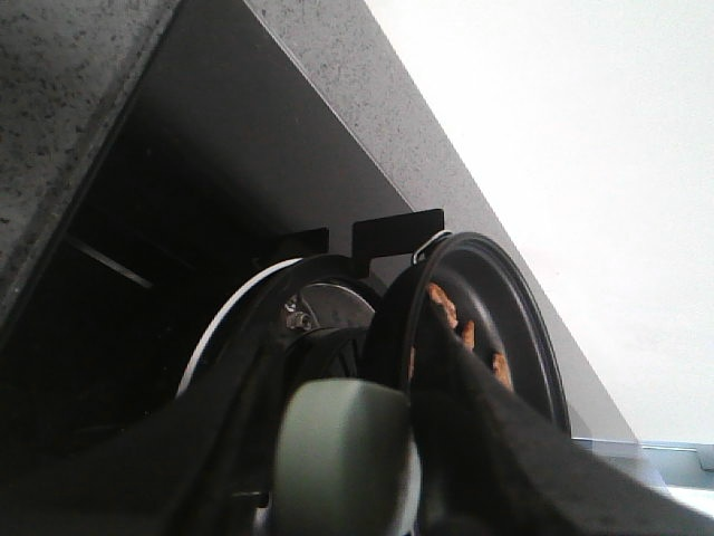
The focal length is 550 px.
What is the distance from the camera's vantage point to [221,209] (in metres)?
0.228

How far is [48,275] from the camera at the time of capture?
0.542 ft

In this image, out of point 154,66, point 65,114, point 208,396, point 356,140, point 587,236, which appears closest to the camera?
point 208,396

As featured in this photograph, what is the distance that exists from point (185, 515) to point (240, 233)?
7.08 inches

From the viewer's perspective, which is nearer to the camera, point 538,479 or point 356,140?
point 538,479

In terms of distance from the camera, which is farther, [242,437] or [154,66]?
[154,66]

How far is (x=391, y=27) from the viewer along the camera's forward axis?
14.66 inches

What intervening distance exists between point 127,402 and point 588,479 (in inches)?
6.12

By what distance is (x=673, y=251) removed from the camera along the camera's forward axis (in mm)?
530

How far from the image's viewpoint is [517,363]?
0.962 feet

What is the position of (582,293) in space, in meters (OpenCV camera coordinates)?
(0.262, 0.058, 0.642)

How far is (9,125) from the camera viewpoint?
16.2cm

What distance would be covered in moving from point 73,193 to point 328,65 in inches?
7.04

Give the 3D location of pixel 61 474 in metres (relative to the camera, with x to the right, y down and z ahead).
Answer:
(-0.036, 0.028, 0.067)

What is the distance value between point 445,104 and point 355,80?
0.360 feet

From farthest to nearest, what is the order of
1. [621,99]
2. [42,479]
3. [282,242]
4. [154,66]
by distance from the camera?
[621,99], [282,242], [154,66], [42,479]

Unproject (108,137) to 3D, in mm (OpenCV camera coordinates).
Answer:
(-85, -36, 187)

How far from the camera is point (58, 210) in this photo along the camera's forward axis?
0.565 feet

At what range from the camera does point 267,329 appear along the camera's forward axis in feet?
0.727

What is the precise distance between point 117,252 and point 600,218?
1.458 feet

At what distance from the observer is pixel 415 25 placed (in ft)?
1.201

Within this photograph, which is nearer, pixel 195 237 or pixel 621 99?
pixel 195 237

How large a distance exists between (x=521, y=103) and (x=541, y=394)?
218mm
